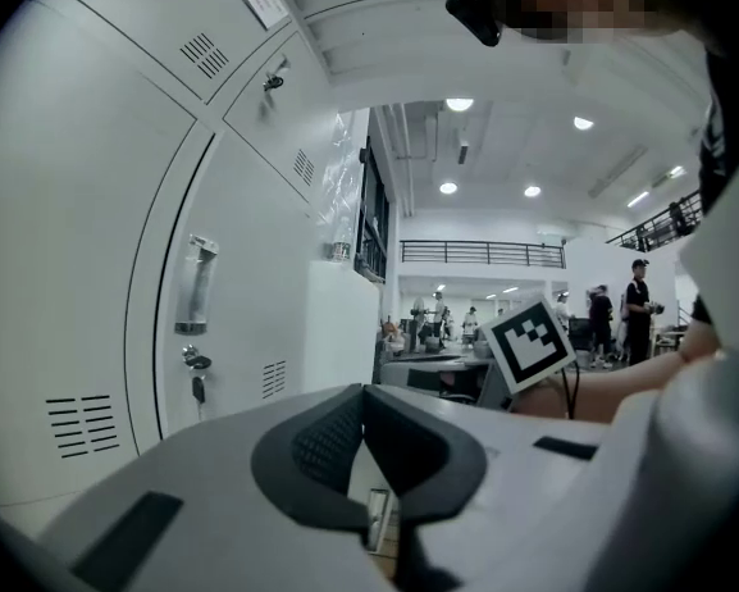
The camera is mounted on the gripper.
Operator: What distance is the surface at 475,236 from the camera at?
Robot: 5617mm
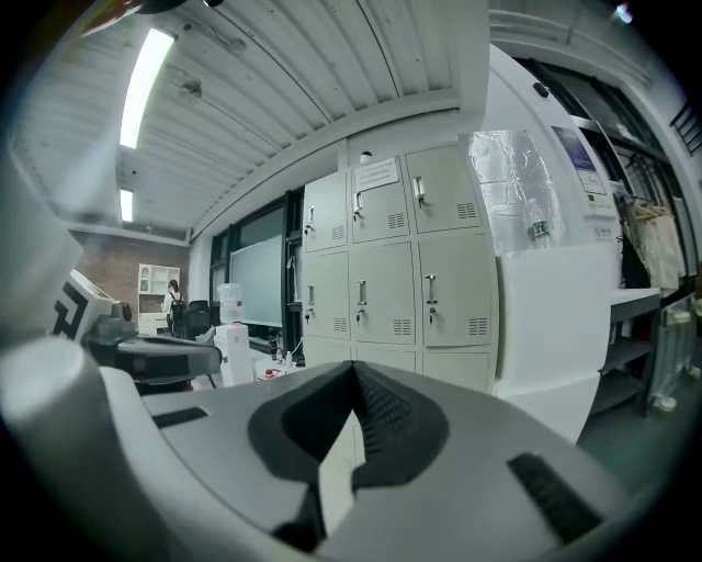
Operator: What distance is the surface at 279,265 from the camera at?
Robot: 2275mm
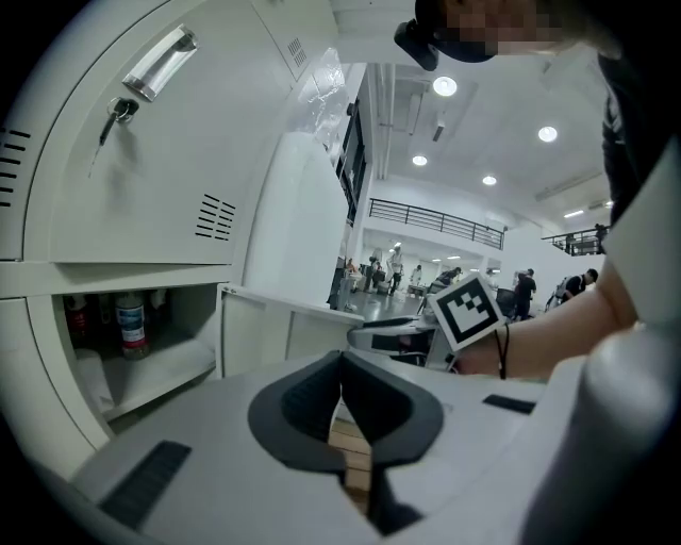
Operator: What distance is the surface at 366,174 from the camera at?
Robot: 4920mm
